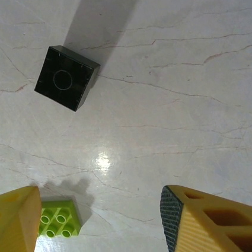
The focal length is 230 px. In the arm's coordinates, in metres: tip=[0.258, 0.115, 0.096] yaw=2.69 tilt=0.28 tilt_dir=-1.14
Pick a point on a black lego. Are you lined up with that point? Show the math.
Black lego: at (66, 78)
Spot straight below the gripper: (125, 125)
Offset right in the image ≈ -0.035 m
Offset up in the image ≈ 0.038 m
Image right, in the arm's axes = (cos(yaw), sin(yaw)) = (cos(2.69), sin(2.69)) = (-0.900, 0.436)
Image up, in the arm's axes = (-sin(yaw), cos(yaw)) = (-0.436, -0.900)
Move = offset right · image right + offset up · image up = -0.035 · (-0.900, 0.436) + 0.038 · (-0.436, -0.900) = (0.015, -0.049) m
Goal = tip + move = (0.258, 0.115) + (0.015, -0.049) = (0.273, 0.066) m
Distance to move = √(0.015² + (-0.049)²) = 0.051 m
Lined up (within 0.02 m)? 0.051 ≥ 0.02, so no
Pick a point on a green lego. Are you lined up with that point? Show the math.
Green lego: at (59, 219)
Spot straight below the gripper: (125, 125)
Offset right in the image ≈ -0.055 m
Offset up in the image ≈ -0.087 m
Image right, in the arm's axes = (cos(yaw), sin(yaw)) = (cos(2.69), sin(2.69)) = (-0.900, 0.436)
Image up, in the arm's axes = (-sin(yaw), cos(yaw)) = (-0.436, -0.900)
Move = offset right · image right + offset up · image up = -0.055 · (-0.900, 0.436) + (-0.087) · (-0.436, -0.900) = (0.087, 0.054) m
Goal = tip + move = (0.258, 0.115) + (0.087, 0.054) = (0.345, 0.169) m
Distance to move = √(0.087² + 0.054²) = 0.102 m
Lined up (within 0.02 m)? 0.102 ≥ 0.02, so no
